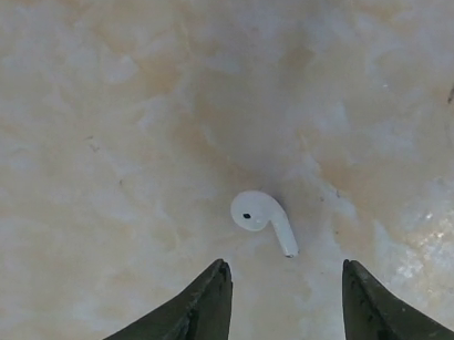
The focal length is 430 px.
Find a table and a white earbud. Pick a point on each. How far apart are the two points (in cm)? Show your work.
Table: at (91, 116), depth ≈ 16.3 cm
White earbud: at (260, 219), depth ≈ 17.3 cm
Difference in the image plane ≈ 7.5 cm
Depth difference = 17.3 − 16.3 = 1.0 cm
Total distance = √(difference in the image plane² + depth difference²) = √(7.5² + 1.0²) = 7.6 cm
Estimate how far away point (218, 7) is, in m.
0.152
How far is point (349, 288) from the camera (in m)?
0.132
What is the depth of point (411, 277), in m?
0.181
